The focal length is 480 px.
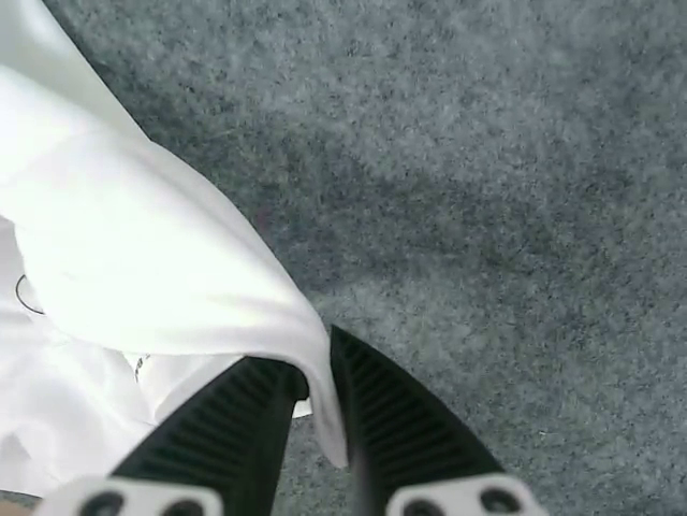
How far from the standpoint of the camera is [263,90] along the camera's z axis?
0.20m

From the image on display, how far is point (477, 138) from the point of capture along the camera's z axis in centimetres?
21.3

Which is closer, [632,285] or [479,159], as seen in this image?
[479,159]

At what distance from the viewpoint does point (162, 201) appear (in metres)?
0.14

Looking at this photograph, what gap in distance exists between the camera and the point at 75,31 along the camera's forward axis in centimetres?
18.6

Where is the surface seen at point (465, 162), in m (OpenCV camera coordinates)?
(0.050, -0.042, 0.215)

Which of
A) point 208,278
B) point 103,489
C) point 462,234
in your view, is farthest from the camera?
point 462,234

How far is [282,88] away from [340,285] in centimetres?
8.9

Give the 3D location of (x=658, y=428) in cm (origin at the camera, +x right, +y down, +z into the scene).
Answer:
(16.5, 9.2, 26.3)

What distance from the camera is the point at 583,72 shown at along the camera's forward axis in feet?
0.69

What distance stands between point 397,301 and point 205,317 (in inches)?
4.45

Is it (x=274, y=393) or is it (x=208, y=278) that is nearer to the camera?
(x=274, y=393)

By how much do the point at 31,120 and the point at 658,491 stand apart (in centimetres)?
34.5

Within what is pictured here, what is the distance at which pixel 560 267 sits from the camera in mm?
232

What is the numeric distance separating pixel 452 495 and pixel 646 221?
0.682ft

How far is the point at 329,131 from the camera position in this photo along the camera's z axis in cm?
20.6

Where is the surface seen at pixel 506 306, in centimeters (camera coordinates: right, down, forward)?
(7.4, 2.4, 23.5)

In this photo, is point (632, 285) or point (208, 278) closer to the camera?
point (208, 278)

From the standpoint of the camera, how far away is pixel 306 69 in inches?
7.80

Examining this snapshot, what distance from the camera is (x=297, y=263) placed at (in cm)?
21.9

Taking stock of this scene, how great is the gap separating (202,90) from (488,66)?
119 mm

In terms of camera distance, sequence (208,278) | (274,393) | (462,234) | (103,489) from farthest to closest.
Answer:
(462,234) → (208,278) → (274,393) → (103,489)

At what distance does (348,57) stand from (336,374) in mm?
136
